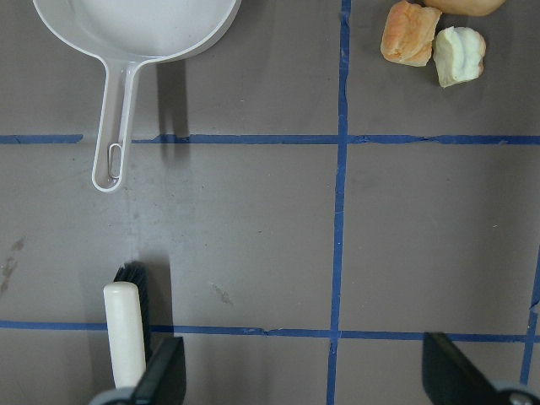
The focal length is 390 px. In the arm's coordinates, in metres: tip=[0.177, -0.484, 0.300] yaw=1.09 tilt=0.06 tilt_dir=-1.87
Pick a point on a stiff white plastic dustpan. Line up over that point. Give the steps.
Stiff white plastic dustpan: pixel (130, 34)
Where the gripper would land: (296, 219)
Gap right in the picture ~ -0.182 m
Gap up in the picture ~ 0.214 m
Picture right, in the arm's axes = (cos(yaw), sin(yaw)) = (cos(1.09), sin(1.09)) = (0.462, 0.887)
Picture up, in the arm's axes = (-sin(yaw), cos(yaw)) = (-0.887, 0.462)
Move = gap right * picture right + gap up * picture up = -0.182 * (0.462, 0.887) + 0.214 * (-0.887, 0.462) = (-0.274, -0.063) m
Goal = tip + move = (0.177, -0.484) + (-0.274, -0.063) = (-0.097, -0.547) m
Length of the move = sqrt((-0.274)**2 + (-0.063)**2) = 0.281 m
Lined up already (within 0.02 m)? 0.281 >= 0.02, so no
